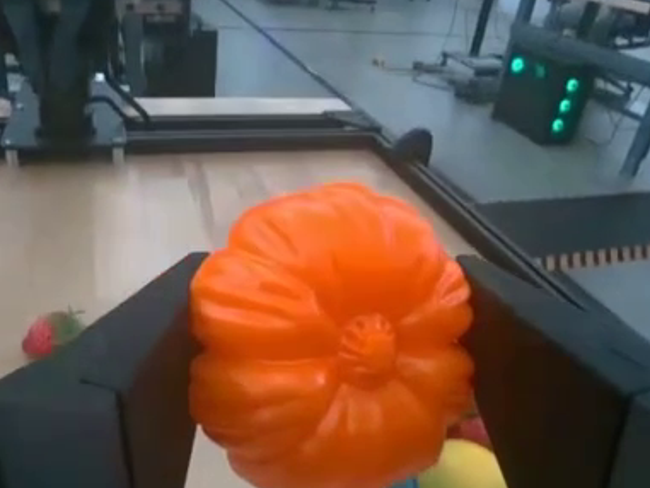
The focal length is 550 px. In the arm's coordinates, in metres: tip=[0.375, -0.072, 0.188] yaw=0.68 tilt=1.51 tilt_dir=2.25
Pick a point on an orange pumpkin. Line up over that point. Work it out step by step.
Orange pumpkin: at (331, 311)
Where the gripper would land: (320, 289)
Gap right in the image ~ -0.002 m
Gap up in the image ~ -0.023 m
Image right, in the arm's axes = (cos(yaw), sin(yaw)) = (cos(0.68), sin(0.68)) = (0.778, 0.629)
Image up, in the arm's axes = (-sin(yaw), cos(yaw)) = (-0.629, 0.778)
Move = gap right * image right + gap up * image up = -0.002 * (0.778, 0.629) + (-0.023) * (-0.629, 0.778) = (0.013, -0.019) m
Goal = tip + move = (0.375, -0.072) + (0.013, -0.019) = (0.388, -0.091) m
Distance to move = sqrt(0.013**2 + (-0.019)**2) = 0.023 m
Lined up to begin with (within 0.02 m)? 0.023 >= 0.02, so no
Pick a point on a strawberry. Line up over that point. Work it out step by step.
Strawberry: at (55, 328)
Where the gripper would land: (320, 289)
Gap right in the image ~ -0.125 m
Gap up in the image ~ 0.179 m (measured in the arm's xy plane; from this camera angle, the point appears below the landing spot)
Image right, in the arm's axes = (cos(yaw), sin(yaw)) = (cos(0.68), sin(0.68)) = (0.778, 0.629)
Image up, in the arm's axes = (-sin(yaw), cos(yaw)) = (-0.629, 0.778)
Move = gap right * image right + gap up * image up = -0.125 * (0.778, 0.629) + 0.179 * (-0.629, 0.778) = (-0.210, 0.061) m
Goal = tip + move = (0.375, -0.072) + (-0.210, 0.061) = (0.165, -0.011) m
Distance to move = sqrt((-0.210)**2 + 0.061**2) = 0.219 m
Lined up to begin with (within 0.02 m)? 0.219 >= 0.02, so no
